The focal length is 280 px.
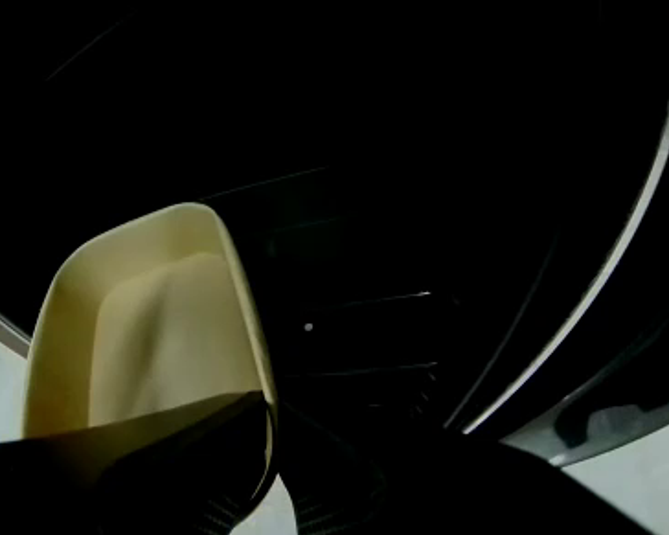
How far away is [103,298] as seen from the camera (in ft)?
0.476

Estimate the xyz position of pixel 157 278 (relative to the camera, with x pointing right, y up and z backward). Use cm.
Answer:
(-11.2, -0.8, -15.4)

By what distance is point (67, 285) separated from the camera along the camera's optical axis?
0.123 metres

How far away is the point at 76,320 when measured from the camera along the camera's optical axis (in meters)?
0.126

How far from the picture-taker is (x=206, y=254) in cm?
16.0

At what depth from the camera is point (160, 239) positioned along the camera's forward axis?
15.0 cm

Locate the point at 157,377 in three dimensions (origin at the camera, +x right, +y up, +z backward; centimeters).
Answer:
(-9.6, -6.4, -12.9)

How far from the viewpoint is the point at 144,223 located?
0.140 meters

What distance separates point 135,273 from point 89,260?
0.031 meters

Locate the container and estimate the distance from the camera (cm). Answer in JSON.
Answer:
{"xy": [149, 328], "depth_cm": 13.8}

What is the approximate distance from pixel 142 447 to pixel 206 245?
123 millimetres

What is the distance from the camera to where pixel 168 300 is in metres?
0.146

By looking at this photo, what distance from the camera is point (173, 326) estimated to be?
5.48 inches

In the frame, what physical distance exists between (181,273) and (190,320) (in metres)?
0.034
